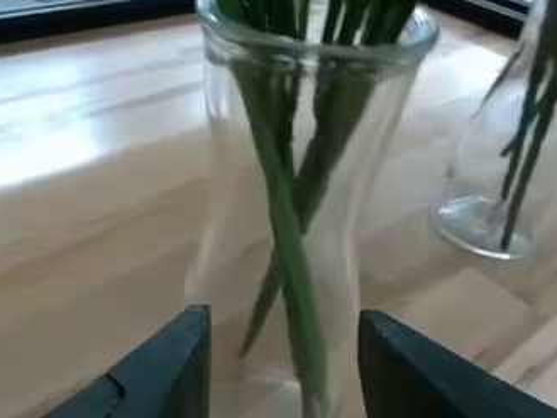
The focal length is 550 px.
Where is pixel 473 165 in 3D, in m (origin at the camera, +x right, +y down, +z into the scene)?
(0.100, -0.022, 0.293)

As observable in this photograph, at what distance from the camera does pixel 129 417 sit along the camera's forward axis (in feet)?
0.201

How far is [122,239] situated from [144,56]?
228 mm

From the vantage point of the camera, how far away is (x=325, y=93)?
11.3 cm

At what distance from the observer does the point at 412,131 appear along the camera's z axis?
396 millimetres

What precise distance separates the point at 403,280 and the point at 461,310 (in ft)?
0.096

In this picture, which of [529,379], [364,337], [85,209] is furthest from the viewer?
[85,209]

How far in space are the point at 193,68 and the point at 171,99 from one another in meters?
0.056

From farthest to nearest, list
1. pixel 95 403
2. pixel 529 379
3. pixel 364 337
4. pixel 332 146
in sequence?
pixel 529 379, pixel 332 146, pixel 364 337, pixel 95 403

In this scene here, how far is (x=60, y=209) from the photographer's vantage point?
0.272m

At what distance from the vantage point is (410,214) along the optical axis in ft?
1.023

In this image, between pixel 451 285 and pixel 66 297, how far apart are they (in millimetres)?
178

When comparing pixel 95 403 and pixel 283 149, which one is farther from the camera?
pixel 283 149

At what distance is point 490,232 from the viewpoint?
0.966 feet

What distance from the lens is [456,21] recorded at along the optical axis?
0.626 m

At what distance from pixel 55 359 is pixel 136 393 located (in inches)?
5.98

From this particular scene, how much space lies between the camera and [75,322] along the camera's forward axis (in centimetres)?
21.5

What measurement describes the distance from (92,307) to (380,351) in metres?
0.162

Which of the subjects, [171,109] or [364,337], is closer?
[364,337]

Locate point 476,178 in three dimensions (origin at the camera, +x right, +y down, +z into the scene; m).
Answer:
(0.102, -0.015, 0.292)

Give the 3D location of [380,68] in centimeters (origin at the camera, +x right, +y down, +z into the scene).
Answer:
(2.0, -2.8, 11.1)

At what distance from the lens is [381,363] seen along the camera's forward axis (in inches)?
3.61

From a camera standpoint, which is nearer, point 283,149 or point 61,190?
point 283,149
